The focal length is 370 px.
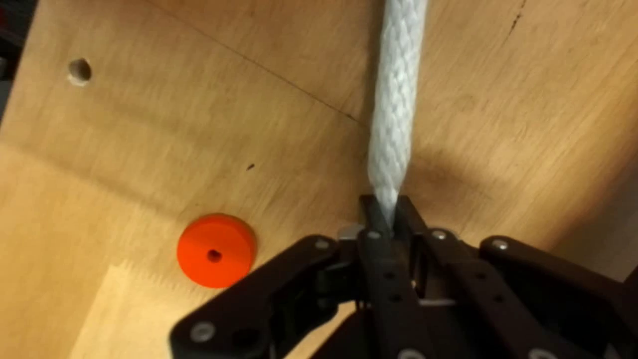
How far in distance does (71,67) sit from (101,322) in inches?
5.19

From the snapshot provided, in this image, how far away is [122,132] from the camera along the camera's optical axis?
16.7cm

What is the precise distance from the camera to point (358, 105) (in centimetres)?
16.5

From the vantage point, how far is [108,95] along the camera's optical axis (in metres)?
0.162

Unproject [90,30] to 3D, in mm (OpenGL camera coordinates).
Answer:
(-97, 64, -154)

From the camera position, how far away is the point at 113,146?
16.9cm

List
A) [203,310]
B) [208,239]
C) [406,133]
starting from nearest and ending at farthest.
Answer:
[203,310] → [406,133] → [208,239]

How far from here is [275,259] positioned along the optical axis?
0.366ft

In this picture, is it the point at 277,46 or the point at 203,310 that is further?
the point at 277,46

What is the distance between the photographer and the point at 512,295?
8.9 cm

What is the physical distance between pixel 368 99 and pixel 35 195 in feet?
0.539

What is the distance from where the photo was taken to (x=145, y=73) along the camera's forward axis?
0.160 metres

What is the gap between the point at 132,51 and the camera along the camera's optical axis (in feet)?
0.515

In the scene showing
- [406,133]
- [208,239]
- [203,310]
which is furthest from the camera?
[208,239]

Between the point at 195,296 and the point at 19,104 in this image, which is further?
the point at 195,296

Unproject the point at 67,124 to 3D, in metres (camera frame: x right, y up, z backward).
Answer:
(-0.114, 0.026, -0.166)

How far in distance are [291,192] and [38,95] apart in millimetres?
119

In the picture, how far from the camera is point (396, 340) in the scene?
7.2 centimetres

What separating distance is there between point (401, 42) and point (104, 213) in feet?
0.519

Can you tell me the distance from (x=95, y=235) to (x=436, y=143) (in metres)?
0.172

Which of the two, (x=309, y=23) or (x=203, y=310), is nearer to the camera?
(x=203, y=310)

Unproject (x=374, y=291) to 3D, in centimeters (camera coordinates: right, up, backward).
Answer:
(1.3, -2.7, -9.0)

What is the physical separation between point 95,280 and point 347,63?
167 millimetres
